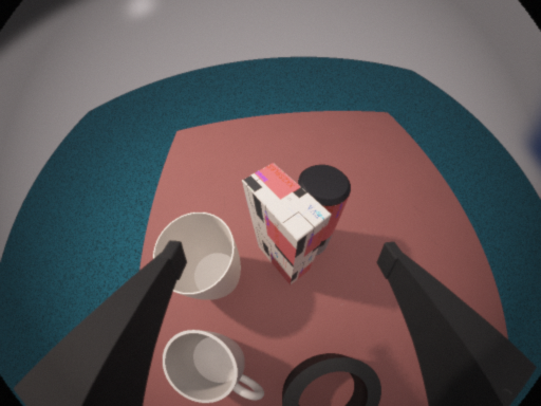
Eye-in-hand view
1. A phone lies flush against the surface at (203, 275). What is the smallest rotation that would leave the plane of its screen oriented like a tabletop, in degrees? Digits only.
0
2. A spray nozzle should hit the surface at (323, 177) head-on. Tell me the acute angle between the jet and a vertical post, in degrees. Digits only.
0
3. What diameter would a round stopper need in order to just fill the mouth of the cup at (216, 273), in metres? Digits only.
0.09
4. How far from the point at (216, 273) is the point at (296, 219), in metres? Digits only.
0.17
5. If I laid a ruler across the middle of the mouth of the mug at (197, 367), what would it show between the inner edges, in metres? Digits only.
0.07
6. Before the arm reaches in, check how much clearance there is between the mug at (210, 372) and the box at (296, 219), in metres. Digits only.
0.10
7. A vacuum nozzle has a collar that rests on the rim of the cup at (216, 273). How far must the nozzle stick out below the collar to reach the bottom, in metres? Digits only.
0.09
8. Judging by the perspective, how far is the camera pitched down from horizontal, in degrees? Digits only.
54
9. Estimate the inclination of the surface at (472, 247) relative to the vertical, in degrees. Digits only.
90
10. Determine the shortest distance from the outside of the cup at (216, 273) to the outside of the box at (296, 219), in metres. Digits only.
0.03
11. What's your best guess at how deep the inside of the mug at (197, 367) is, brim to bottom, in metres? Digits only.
0.07
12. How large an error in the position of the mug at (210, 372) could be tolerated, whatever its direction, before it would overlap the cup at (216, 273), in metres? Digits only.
0.03
